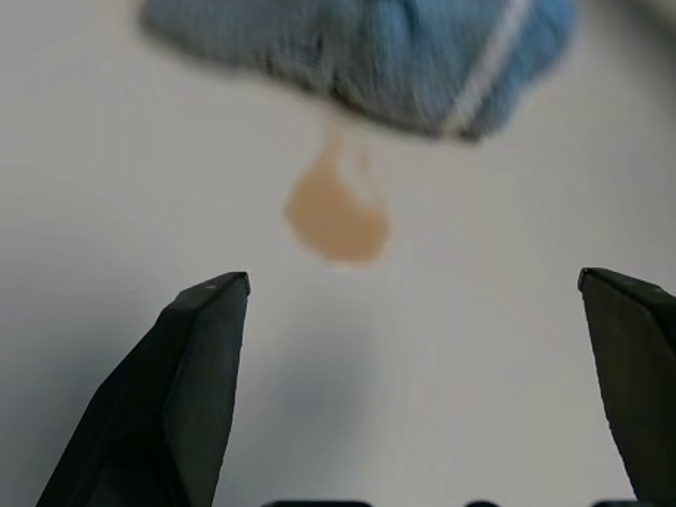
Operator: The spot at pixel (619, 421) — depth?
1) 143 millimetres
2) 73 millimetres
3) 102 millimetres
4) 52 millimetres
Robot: 3
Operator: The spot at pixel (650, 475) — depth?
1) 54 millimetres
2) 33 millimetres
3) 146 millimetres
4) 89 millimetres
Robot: 4
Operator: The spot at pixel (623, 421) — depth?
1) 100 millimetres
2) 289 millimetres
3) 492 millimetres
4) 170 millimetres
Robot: 1
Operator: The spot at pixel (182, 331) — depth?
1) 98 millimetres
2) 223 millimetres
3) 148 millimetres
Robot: 1
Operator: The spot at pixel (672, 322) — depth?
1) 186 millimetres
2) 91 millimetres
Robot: 2
